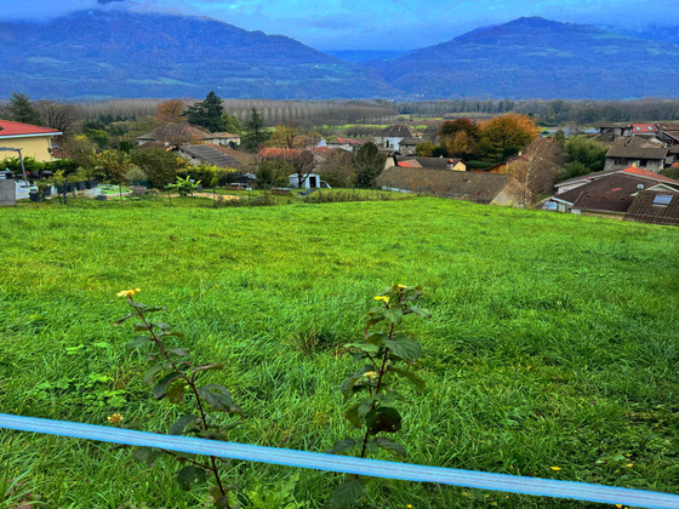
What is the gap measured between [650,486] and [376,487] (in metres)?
1.39

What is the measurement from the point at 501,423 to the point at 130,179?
3232 centimetres

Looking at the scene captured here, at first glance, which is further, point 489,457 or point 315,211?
point 315,211

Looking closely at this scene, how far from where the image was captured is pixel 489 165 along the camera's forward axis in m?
61.4

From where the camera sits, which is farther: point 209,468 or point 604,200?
point 604,200

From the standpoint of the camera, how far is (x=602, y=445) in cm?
273

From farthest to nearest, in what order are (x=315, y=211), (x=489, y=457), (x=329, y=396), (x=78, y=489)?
1. (x=315, y=211)
2. (x=329, y=396)
3. (x=489, y=457)
4. (x=78, y=489)

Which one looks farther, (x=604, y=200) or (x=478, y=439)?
(x=604, y=200)

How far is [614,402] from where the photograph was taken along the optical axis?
10.6ft

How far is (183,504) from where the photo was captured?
2039mm

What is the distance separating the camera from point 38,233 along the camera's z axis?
27.6 ft

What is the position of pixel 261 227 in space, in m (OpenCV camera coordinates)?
(-2.12, -0.73, 12.31)

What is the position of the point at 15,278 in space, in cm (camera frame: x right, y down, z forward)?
(-368, 27, 508)

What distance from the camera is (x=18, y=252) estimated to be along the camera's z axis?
264 inches

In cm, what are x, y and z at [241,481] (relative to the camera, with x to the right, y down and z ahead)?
(-48, 111, 224)

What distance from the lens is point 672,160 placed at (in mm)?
62656

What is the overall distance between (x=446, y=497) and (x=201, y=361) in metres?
1.92

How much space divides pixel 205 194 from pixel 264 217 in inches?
651

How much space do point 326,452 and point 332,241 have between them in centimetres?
899

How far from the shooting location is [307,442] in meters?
2.61

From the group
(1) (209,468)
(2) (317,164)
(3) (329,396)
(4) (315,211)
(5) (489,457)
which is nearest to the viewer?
(1) (209,468)

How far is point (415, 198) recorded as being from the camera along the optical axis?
90.7ft

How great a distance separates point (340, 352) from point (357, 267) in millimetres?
3736
